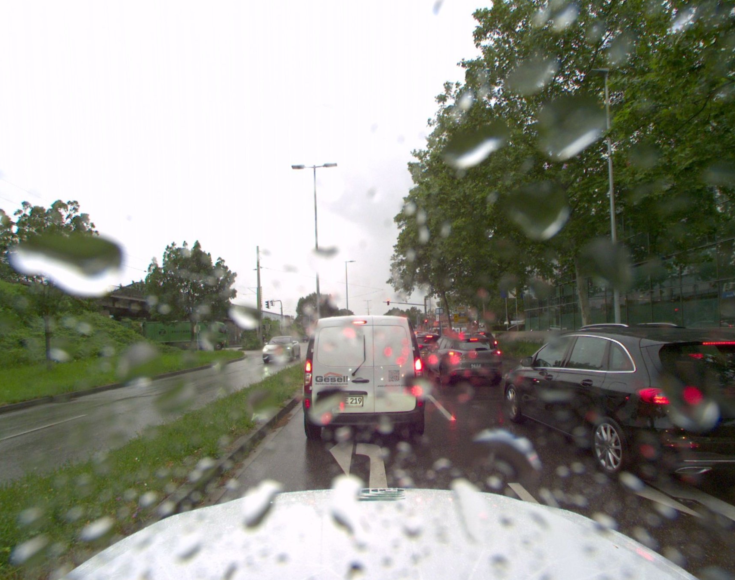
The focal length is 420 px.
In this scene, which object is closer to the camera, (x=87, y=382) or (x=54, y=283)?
(x=87, y=382)

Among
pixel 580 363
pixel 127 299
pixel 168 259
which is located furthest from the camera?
pixel 127 299

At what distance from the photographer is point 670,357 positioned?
12.5 feet

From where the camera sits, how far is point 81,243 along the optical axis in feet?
61.4

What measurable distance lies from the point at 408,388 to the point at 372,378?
52 cm

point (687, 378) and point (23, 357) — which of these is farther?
point (23, 357)

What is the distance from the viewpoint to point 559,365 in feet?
18.0

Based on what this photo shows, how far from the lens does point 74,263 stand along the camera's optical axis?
662 inches

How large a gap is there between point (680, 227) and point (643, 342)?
15.0 metres

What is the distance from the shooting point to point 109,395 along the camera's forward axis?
50.4 ft

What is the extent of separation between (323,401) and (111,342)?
29.8 m

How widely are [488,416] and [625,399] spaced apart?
758 cm

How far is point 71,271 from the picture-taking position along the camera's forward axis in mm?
17024

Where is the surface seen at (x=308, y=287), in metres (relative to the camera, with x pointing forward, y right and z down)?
(5.82, -0.83, -0.01)

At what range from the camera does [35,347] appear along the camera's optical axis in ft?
74.3

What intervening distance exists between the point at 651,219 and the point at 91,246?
76.3 feet

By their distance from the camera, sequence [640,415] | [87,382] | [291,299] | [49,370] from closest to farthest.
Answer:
[640,415]
[291,299]
[87,382]
[49,370]

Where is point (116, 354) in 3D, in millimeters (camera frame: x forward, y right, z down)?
(26281, -16047, 4079)

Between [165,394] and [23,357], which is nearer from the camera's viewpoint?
[165,394]

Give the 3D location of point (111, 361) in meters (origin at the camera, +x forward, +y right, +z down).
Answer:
(23.06, -14.39, 3.99)

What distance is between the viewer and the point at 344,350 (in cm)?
566

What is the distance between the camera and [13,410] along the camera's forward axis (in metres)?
11.0

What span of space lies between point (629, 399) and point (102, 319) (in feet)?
124
